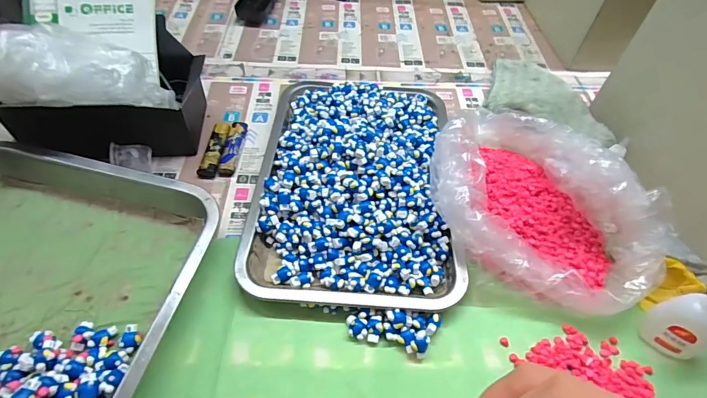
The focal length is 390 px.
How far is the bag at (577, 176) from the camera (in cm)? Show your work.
Opposite edges: (430, 166), (667, 251)
Actual size ≈ 24.7 cm
Apparent size = √((667 - 430)² + (251 - 166)²) = 252 px
Distance from the camera = focal length · actual size / apparent size = 390 · 24.7 / 252 = 38.2 cm
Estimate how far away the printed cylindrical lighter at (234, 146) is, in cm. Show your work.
Opposite edges: (240, 122), (224, 177)
Actual size ≈ 6.8 cm
Apparent size = √((240 - 224)² + (177 - 122)²) = 57 px
Distance from the camera = focal length · actual size / apparent size = 390 · 6.8 / 57 = 46.5 cm
